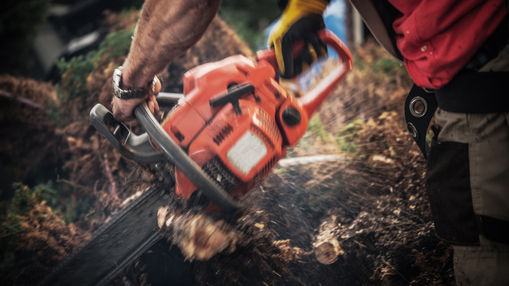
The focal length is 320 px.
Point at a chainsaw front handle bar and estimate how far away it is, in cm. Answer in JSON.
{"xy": [183, 160], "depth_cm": 51.7}
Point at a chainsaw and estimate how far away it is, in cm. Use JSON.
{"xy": [226, 125], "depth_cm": 57.6}
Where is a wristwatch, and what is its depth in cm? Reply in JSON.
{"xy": [129, 92], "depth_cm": 52.3}
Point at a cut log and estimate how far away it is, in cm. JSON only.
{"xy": [197, 234], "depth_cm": 54.1}
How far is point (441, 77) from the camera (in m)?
0.450
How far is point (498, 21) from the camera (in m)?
0.412
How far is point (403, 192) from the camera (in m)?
0.808
